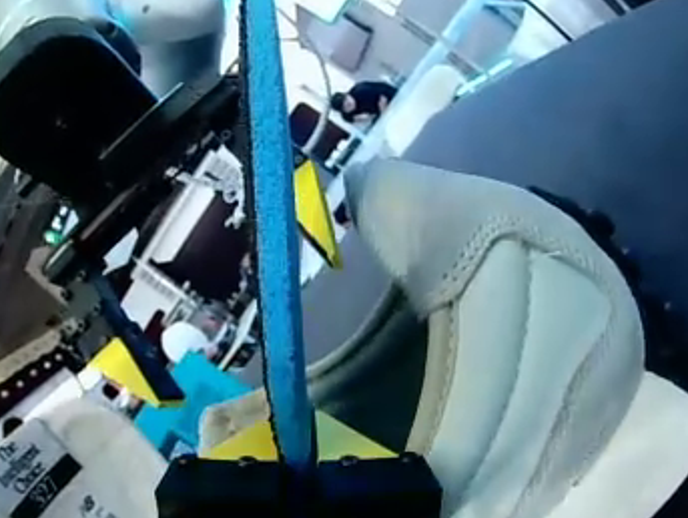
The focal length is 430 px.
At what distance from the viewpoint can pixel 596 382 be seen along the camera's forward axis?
8.5 cm

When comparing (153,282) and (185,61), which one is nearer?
(185,61)

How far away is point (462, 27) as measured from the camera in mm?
2105

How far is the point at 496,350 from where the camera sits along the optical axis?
84 mm

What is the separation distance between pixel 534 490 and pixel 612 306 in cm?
4.8

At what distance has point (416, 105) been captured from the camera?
1602 millimetres

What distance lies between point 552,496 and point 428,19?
4.393 m

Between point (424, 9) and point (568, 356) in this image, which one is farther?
point (424, 9)

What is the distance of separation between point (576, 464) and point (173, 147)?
0.194m

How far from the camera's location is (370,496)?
0.072 m

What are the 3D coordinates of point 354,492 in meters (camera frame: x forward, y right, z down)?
(0.073, 0.003, 0.045)

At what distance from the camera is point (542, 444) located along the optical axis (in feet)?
0.275

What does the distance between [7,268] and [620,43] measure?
799.2 cm

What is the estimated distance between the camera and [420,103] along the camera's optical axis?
159.6 centimetres

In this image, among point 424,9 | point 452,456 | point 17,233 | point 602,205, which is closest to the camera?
point 452,456

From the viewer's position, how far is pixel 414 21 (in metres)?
3.832

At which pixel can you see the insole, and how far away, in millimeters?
(269, 203), 84 millimeters

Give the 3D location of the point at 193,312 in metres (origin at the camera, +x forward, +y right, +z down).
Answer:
(5.828, -2.157, 0.777)
